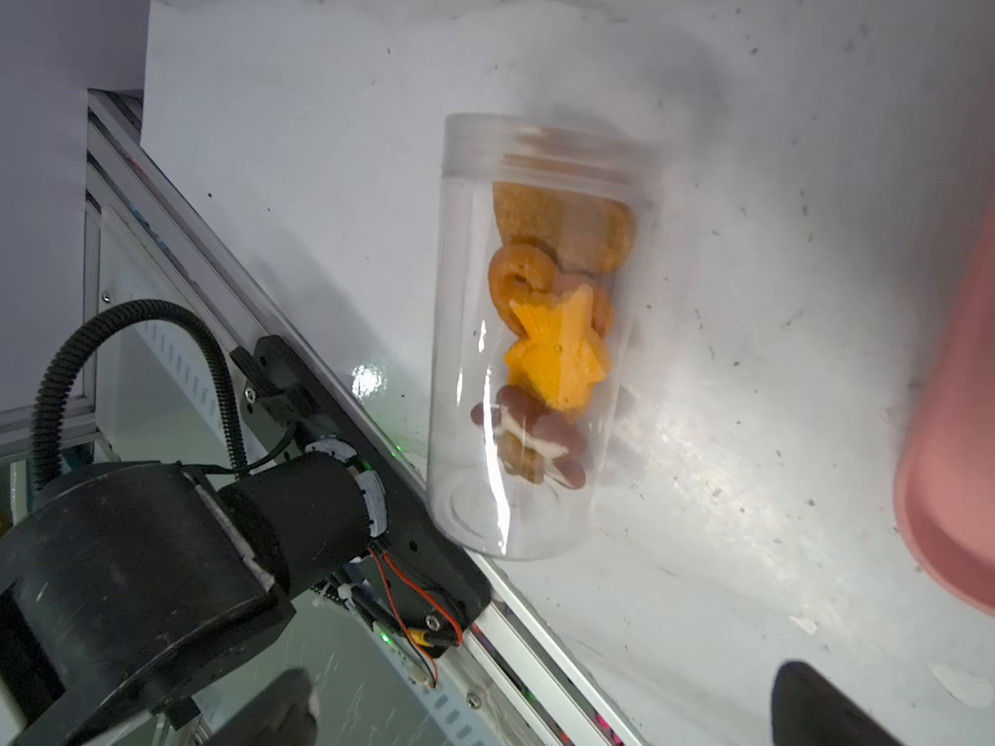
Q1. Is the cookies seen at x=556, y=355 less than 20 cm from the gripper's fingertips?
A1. Yes.

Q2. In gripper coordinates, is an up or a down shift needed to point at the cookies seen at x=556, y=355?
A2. Up.

